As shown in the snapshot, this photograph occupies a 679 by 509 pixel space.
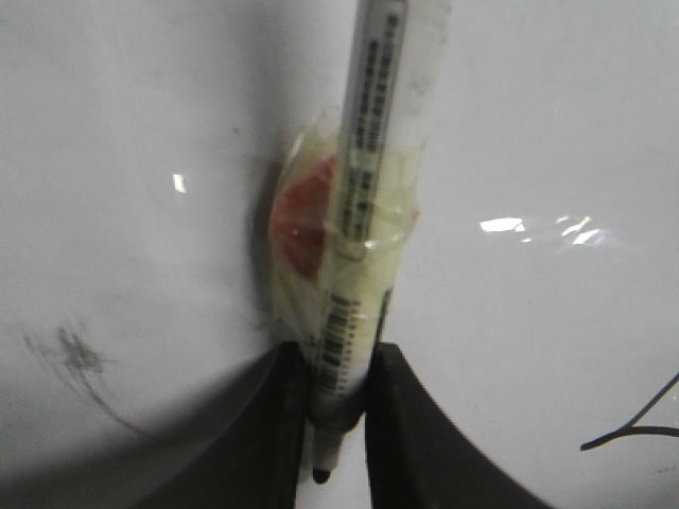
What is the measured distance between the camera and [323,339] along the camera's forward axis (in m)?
0.100

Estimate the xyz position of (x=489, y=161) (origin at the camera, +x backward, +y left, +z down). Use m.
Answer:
(-0.127, -0.036, -0.017)

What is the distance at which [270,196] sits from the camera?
111 mm

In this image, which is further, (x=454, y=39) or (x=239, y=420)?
(x=454, y=39)

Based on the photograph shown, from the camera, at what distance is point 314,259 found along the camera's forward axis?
102 millimetres

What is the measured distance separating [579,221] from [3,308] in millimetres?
135

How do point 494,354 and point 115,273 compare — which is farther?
point 494,354

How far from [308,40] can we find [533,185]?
0.218 feet

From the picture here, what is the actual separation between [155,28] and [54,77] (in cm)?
2.0

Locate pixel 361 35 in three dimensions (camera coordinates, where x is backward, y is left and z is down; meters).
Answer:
(-0.077, -0.003, -0.029)

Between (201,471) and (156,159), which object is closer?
(201,471)

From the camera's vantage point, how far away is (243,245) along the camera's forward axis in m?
0.111

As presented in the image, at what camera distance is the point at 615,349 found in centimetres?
15.4

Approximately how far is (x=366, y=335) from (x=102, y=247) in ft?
0.180

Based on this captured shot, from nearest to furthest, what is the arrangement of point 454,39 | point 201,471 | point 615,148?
point 201,471 < point 454,39 < point 615,148

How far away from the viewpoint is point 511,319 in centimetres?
14.0

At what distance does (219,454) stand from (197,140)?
6.0 centimetres

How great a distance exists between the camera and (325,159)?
10.6cm

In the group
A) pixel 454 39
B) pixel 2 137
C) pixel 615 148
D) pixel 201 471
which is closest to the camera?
pixel 201 471

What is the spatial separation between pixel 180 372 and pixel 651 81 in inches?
5.36

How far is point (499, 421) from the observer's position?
0.146 meters

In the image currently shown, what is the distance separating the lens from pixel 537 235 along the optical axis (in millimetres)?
136

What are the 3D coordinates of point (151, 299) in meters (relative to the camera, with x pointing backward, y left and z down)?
(-0.108, 0.039, 0.014)
